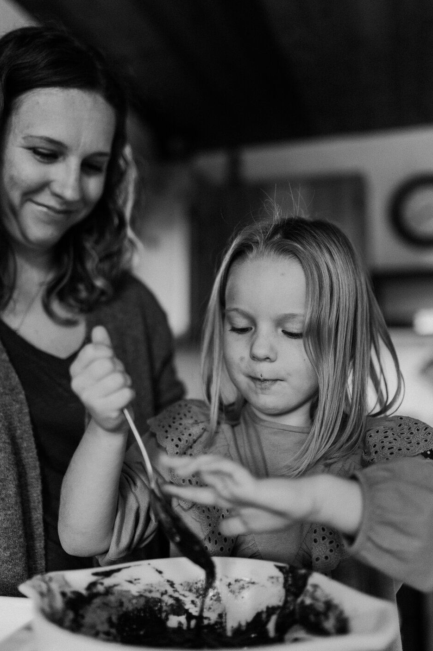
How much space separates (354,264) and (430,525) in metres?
0.42

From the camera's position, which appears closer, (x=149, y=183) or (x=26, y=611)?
(x=26, y=611)

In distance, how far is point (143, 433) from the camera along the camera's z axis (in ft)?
3.70

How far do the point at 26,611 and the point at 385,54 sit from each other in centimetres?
258

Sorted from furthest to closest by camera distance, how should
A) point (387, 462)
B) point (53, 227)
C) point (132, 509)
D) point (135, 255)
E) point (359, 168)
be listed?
point (359, 168), point (135, 255), point (53, 227), point (132, 509), point (387, 462)

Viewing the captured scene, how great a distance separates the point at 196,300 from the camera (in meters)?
3.20

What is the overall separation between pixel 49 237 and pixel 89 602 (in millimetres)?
678

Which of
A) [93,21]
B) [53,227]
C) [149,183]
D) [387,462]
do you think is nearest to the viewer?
[387,462]

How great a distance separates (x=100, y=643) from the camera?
0.44 m

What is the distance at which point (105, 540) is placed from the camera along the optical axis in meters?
0.78

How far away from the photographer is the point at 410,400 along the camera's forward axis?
2.86m

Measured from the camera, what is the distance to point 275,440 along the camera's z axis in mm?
902

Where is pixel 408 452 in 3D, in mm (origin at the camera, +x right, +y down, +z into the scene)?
(236, 156, 764)

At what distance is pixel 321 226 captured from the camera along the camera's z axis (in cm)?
92

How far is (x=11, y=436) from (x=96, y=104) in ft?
1.90

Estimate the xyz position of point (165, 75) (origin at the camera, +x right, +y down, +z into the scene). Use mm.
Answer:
(-231, -1130, 2793)

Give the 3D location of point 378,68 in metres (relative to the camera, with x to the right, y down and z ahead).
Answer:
(0.71, -1.13, 2.72)

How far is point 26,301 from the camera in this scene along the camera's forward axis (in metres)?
1.18

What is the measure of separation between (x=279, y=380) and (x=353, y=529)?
0.29 meters

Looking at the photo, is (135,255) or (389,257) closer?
(135,255)

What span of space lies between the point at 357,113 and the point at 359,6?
1.13 meters

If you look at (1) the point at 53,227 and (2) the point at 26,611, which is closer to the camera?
(2) the point at 26,611

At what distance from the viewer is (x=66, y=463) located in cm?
107
